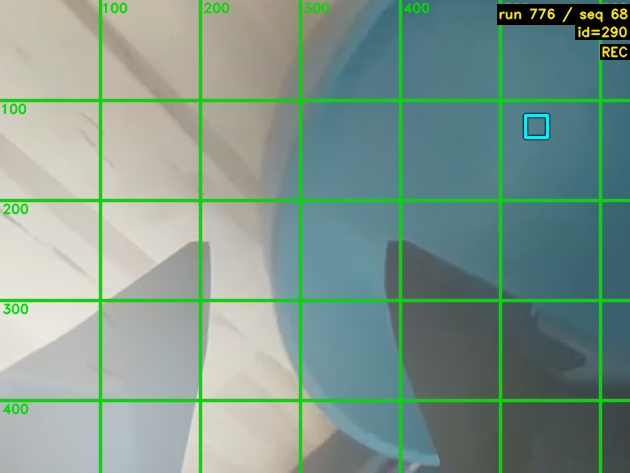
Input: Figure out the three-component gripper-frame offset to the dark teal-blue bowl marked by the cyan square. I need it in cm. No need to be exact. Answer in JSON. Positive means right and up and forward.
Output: {"right_cm": 9, "up_cm": 1, "forward_cm": 9}
